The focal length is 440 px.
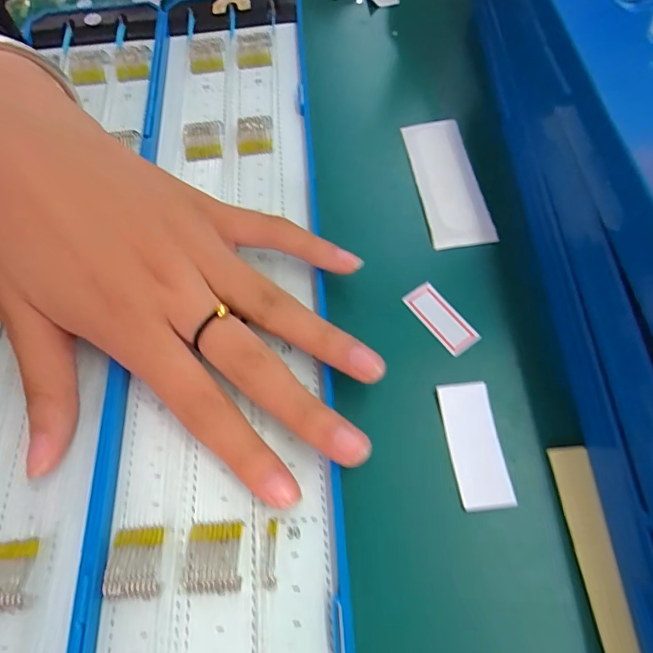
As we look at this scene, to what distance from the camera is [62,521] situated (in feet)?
0.53

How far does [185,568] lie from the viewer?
0.500ft

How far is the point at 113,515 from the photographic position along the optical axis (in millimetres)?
161

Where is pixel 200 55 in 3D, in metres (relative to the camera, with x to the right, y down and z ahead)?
(-0.080, -0.172, 0.277)

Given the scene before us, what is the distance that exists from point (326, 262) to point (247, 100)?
130mm

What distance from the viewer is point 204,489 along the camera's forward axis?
0.16m

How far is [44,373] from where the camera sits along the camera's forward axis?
0.16 meters

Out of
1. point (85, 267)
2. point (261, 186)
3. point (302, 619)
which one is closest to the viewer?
point (302, 619)

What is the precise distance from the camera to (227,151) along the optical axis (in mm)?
237

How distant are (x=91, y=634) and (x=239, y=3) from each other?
342 millimetres

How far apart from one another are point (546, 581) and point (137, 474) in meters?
0.15

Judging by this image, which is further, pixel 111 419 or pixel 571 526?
pixel 111 419

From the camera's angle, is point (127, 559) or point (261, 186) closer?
point (127, 559)

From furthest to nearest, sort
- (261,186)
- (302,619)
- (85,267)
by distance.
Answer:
(261,186) > (85,267) > (302,619)

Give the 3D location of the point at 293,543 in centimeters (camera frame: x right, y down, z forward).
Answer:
(-1.2, 7.7, 15.4)

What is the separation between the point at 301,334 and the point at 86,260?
0.09 m

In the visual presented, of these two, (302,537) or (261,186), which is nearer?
(302,537)

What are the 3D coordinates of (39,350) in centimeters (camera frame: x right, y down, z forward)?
(-10.8, 0.9, 16.4)

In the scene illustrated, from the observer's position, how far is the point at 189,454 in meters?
0.17

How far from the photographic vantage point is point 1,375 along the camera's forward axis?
18.8cm

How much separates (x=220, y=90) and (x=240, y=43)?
0.04 metres

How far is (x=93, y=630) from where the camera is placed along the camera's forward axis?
142mm

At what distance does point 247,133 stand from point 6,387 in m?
0.17
